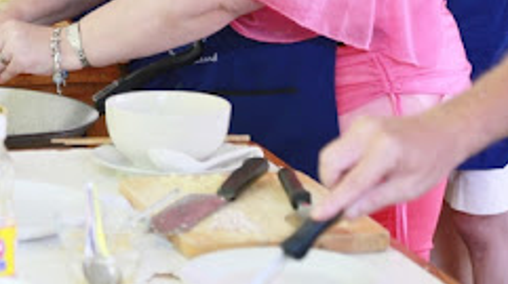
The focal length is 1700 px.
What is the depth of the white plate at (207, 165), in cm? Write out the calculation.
Edge pixels: (93, 158), (262, 155)
Actual size across the view ~ 22.8 cm
Apparent size = sqrt((262 - 93)**2 + (158 - 155)**2) = 169 px
Distance from the camera = focal length * actual size / apparent size = 1700 * 22.8 / 169 = 229.3 cm
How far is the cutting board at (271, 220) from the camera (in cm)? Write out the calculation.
Edge pixels: (118, 179), (390, 245)
Actual size across the view ~ 32.9 cm
Apparent size = sqrt((390 - 118)**2 + (245 - 179)**2) = 280 px
Distance from the camera = focal length * actual size / apparent size = 1700 * 32.9 / 280 = 199.8 cm
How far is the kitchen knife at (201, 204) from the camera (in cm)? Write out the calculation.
Edge pixels: (154, 232), (268, 161)
Actual size across the view ~ 16.2 cm
Apparent size = sqrt((268 - 154)**2 + (232 - 161)**2) = 134 px
Distance from the camera = focal length * actual size / apparent size = 1700 * 16.2 / 134 = 205.5 cm
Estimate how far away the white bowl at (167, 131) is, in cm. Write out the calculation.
Edge pixels: (106, 127), (230, 122)
Actual size across the view ~ 16.6 cm
Apparent size = sqrt((230 - 106)**2 + (127 - 122)**2) = 124 px
Distance from the camera = focal length * actual size / apparent size = 1700 * 16.6 / 124 = 227.6 cm
